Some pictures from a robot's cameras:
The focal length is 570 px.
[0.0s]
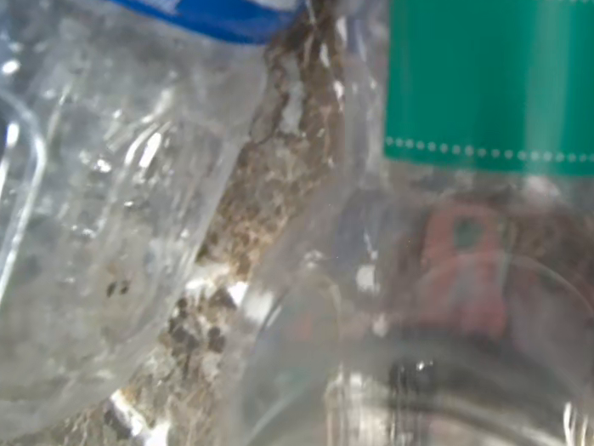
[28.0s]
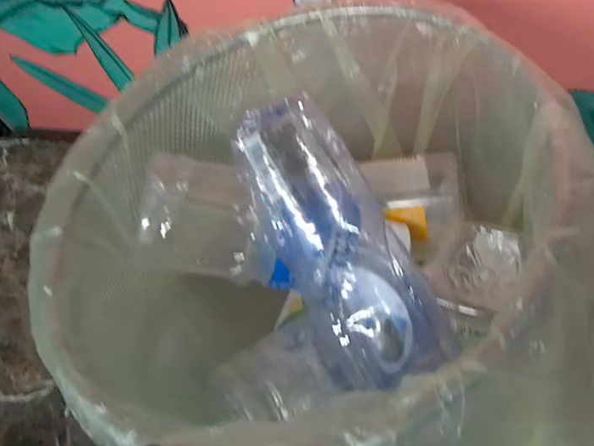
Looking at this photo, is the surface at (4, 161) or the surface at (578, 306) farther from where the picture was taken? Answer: The surface at (4, 161).
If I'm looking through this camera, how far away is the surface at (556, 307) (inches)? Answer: Roughly 8 inches.
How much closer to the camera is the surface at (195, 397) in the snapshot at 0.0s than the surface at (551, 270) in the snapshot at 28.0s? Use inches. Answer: 2 inches.
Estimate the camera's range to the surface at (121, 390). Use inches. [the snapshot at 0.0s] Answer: Roughly 6 inches.
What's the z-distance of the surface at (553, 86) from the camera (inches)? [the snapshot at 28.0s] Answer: Roughly 11 inches.
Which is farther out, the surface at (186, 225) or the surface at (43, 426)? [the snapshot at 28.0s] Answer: The surface at (43, 426).
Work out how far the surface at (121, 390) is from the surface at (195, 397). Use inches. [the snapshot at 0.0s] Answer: Roughly 1 inch.
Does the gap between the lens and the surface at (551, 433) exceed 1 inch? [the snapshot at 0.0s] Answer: Yes.
